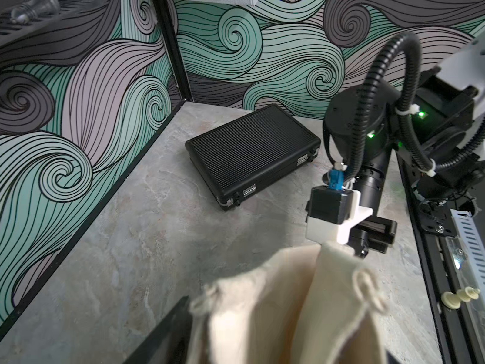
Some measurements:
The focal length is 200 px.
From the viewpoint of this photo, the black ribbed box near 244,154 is 499 millimeters away.
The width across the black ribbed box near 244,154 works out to 294 millimeters.
